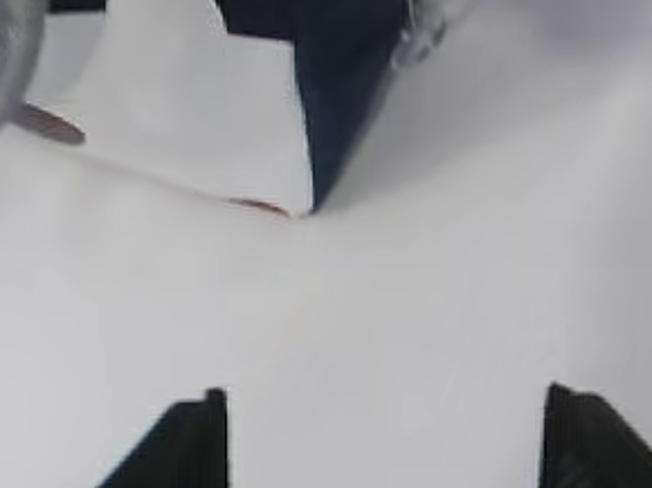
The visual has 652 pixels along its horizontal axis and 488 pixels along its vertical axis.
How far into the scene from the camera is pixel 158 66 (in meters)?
0.385

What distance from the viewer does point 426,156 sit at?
0.479m

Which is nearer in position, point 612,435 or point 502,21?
point 612,435

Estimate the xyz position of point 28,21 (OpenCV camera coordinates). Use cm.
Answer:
(-8.7, -6.5, 33.1)

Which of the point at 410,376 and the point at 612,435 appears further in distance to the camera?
the point at 410,376

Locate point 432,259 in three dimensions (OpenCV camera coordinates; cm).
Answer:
(4.5, 0.7, 46.6)

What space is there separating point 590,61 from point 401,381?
0.546 ft

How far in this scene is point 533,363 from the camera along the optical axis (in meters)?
0.450

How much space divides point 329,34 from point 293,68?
0.017 metres

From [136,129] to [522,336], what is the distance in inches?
6.96

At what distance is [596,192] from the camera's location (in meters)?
0.469

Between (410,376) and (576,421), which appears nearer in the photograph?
(576,421)

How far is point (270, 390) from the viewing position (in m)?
0.456

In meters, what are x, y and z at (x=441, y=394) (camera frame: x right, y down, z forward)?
(0.047, 0.062, 0.449)

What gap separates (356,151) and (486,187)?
59 mm

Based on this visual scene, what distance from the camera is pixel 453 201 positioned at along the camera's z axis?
18.61 inches

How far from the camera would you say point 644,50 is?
48.6cm

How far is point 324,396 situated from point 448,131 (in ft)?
0.420

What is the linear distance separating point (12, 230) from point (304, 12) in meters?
0.200

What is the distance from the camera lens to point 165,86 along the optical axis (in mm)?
397

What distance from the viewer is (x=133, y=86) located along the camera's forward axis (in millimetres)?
401
